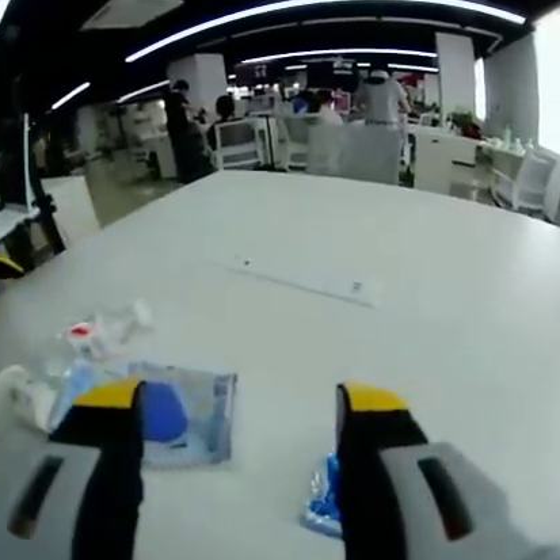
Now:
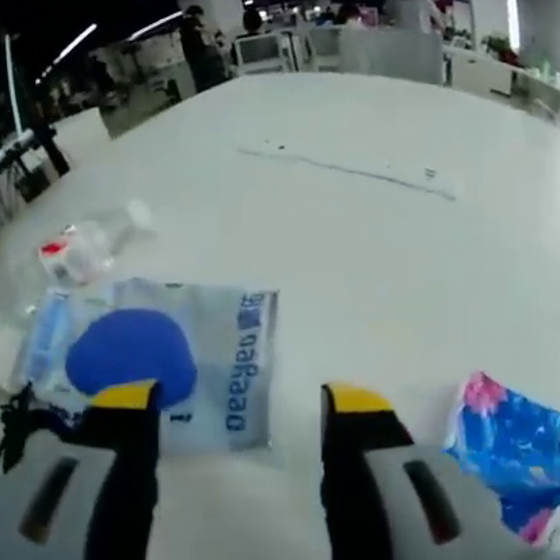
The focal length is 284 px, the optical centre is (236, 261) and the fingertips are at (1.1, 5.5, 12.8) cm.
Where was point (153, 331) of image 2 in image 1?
[158, 395]
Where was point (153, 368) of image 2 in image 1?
[158, 417]
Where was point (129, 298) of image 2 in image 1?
[139, 374]
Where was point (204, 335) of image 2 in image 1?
[192, 399]
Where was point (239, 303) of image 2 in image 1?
[214, 380]
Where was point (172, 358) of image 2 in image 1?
[171, 412]
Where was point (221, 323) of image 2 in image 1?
[203, 392]
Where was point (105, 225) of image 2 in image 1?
[117, 319]
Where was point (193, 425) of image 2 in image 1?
[186, 451]
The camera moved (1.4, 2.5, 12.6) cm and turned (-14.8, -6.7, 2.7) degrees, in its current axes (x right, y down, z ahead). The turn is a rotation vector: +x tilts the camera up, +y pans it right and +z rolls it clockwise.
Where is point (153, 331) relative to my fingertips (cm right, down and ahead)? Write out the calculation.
Match in image 1: (158, 395)
Lens distortion: too large to triangulate
Depth by eye: about 19.3 cm
Right of the camera: about -5.9 cm
Down from the camera: about 5.0 cm
Offset = (right, down, depth) - fingertips = (-5.9, 5.0, 19.3) - (1.1, 5.5, 12.8) = (-7.0, -0.5, 6.5) cm
Would the fingertips close on that exact spot? no
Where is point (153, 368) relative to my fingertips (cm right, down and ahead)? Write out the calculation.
Match in image 1: (158, 417)
Lens distortion: too large to triangulate
Depth by eye: about 17.3 cm
Right of the camera: about -5.4 cm
Down from the camera: about 7.0 cm
Offset = (right, down, depth) - fingertips = (-5.4, 7.0, 17.3) - (1.1, 5.5, 12.8) = (-6.5, 1.5, 4.5) cm
Would the fingertips close on that exact spot? no
